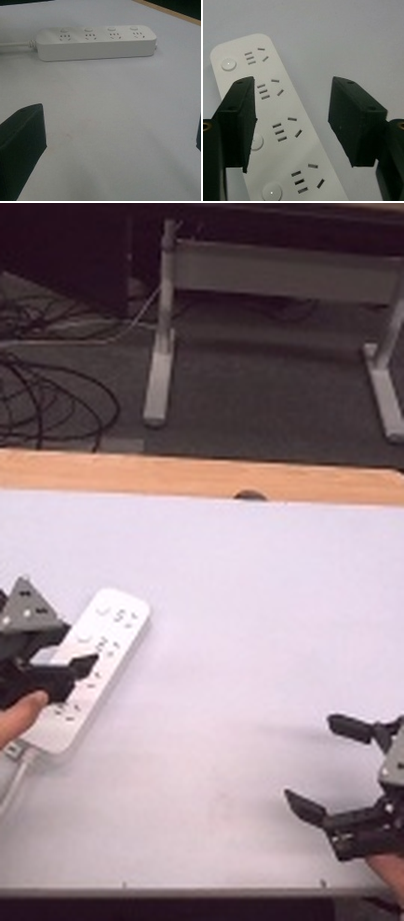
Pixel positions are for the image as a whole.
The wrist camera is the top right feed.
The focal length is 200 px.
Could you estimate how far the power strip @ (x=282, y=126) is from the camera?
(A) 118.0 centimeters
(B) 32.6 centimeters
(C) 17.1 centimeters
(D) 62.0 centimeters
(C)
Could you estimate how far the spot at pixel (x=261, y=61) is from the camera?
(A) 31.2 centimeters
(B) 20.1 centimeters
(B)
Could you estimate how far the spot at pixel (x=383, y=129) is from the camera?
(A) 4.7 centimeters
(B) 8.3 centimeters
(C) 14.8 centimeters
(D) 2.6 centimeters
(B)
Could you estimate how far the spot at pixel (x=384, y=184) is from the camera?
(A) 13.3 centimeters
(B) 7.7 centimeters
(B)
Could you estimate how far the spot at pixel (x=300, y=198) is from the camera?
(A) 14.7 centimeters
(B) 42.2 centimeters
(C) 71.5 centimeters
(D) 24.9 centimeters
(A)
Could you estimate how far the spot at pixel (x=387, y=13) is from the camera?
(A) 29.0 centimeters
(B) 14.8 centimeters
(A)
